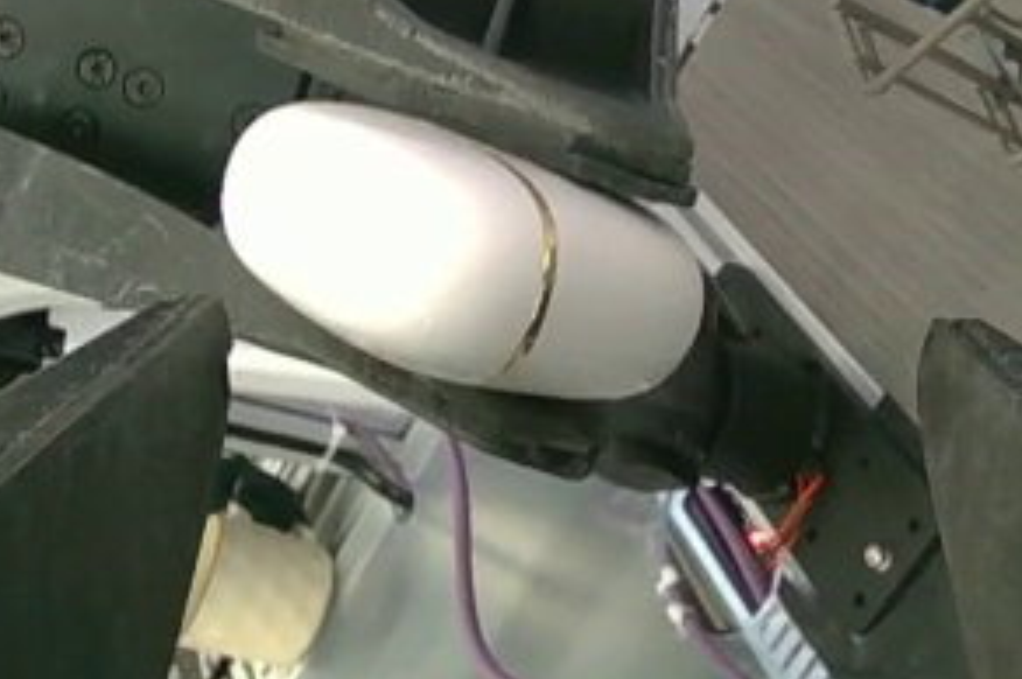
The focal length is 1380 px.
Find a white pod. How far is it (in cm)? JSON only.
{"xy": [435, 250], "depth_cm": 13.1}
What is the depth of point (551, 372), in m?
0.137
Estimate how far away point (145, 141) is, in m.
0.215
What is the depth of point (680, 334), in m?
0.146
